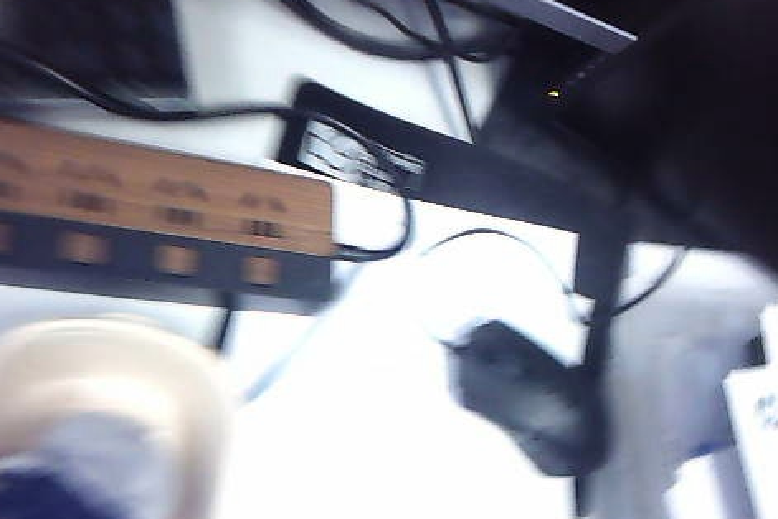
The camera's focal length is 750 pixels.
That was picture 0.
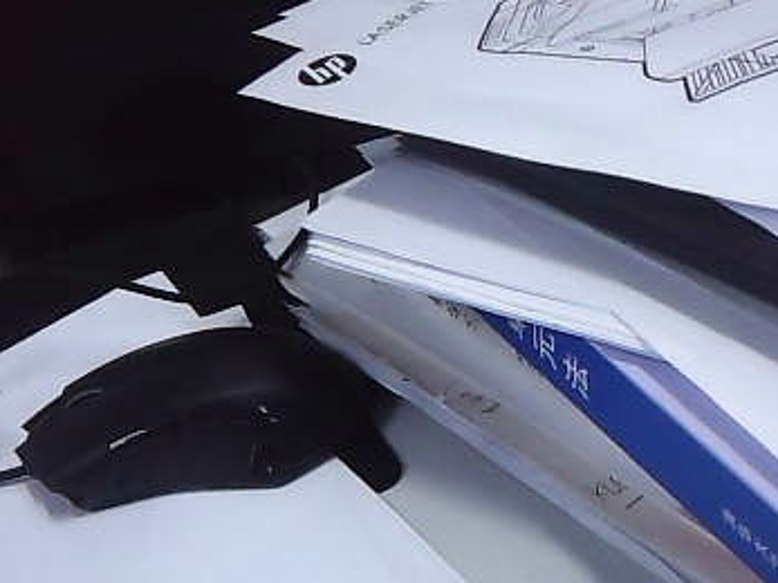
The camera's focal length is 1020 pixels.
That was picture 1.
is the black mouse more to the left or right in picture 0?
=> Right
